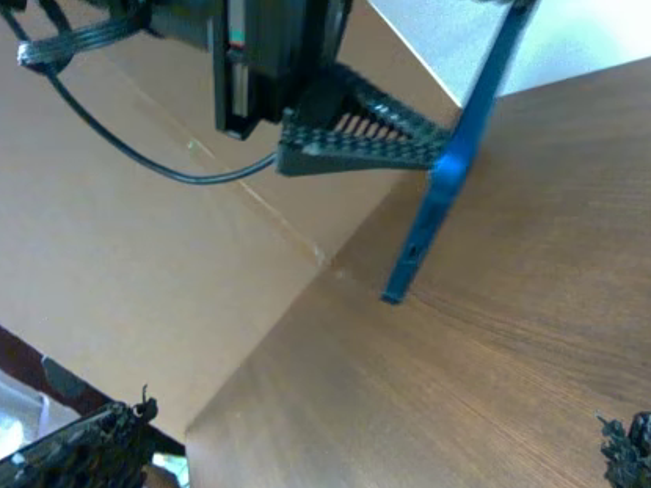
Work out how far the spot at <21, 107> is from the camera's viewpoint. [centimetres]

It's roughly 82.5 centimetres from the lens.

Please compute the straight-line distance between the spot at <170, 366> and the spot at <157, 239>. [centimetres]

I get 22.2 centimetres.

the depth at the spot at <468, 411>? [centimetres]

Maybe 42.9 centimetres.

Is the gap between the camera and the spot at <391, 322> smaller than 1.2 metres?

yes

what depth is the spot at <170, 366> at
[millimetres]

Depth: 918 millimetres.

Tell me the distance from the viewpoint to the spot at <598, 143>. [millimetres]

The camera is 563 millimetres from the spot at <598, 143>.

